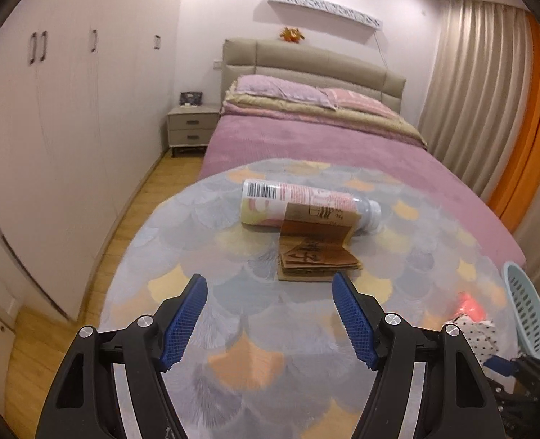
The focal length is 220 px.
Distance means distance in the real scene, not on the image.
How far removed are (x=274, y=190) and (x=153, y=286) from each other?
0.503ft

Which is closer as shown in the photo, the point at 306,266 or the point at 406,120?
the point at 306,266

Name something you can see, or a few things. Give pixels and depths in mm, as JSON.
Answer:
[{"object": "plastic bottle", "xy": [295, 195], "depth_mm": 225}, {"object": "bed", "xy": [343, 151], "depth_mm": 1030}]

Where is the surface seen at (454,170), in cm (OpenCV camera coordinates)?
(185.0, -50.1, 161.5)

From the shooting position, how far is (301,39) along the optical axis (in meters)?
1.565

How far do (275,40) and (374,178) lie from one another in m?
1.898

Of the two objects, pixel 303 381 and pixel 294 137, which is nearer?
pixel 303 381

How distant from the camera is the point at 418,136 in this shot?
152.2 cm

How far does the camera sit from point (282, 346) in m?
0.159

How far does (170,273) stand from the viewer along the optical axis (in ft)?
0.641

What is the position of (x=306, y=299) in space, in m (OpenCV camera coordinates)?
(0.034, 0.075, 0.195)

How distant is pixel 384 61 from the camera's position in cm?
168.9

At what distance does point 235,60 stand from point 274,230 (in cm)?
191.9

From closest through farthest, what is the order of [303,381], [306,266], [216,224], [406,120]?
[303,381] → [306,266] → [216,224] → [406,120]

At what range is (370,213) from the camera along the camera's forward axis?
0.242 m

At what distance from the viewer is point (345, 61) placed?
5.253ft

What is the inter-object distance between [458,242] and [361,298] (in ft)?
1.118

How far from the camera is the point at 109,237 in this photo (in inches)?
41.55
